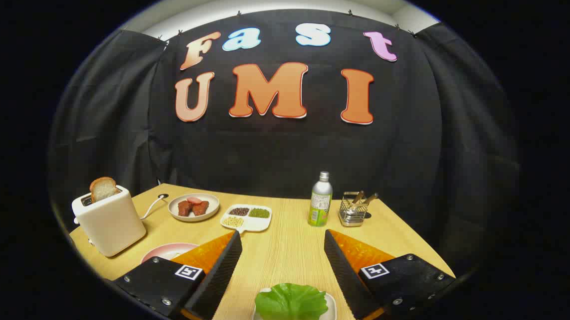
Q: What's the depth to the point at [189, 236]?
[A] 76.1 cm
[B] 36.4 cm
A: B
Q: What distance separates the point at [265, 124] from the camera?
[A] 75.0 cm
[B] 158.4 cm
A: A
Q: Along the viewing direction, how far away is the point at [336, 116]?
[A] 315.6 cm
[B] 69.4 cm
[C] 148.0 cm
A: B
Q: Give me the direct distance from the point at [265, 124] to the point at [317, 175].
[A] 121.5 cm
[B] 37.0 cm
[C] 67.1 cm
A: B
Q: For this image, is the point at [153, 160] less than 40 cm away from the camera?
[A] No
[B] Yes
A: A
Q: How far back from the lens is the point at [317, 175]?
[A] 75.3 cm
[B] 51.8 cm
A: A
